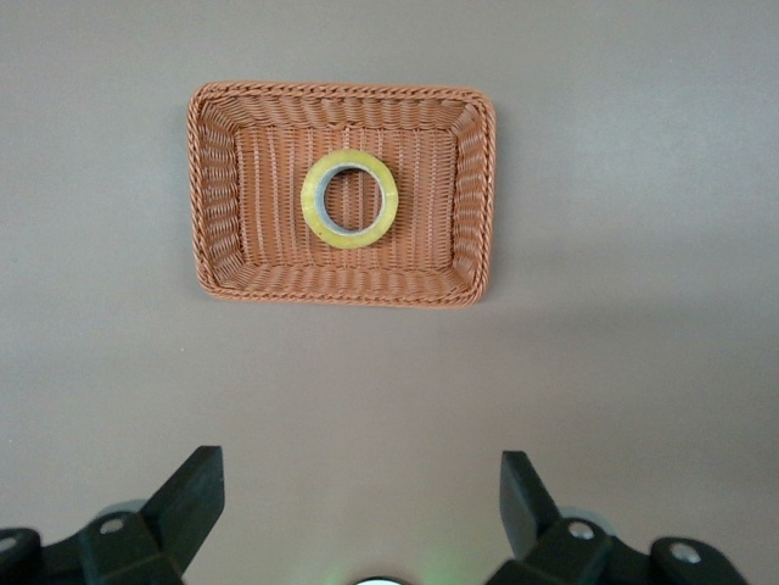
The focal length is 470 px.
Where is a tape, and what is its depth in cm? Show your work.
Pixel: (338, 161)
Endpoints: (349, 150), (349, 248)
Size in pixels = 248 - 150 = 98 px
Real size ≈ 11.0 cm
Depth = focal length · real size / size in pixels = 470 · 11.0 / 98 = 52.8 cm
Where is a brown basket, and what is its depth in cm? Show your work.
Pixel: (258, 134)
Endpoints: (192, 190), (492, 198)
Size in pixels = √((492 - 192)² + (198 - 190)²) = 300 px
Real size ≈ 34.4 cm
Depth = focal length · real size / size in pixels = 470 · 34.4 / 300 = 53.9 cm
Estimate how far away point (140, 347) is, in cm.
63.9
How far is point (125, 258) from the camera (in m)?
0.62
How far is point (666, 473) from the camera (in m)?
0.66
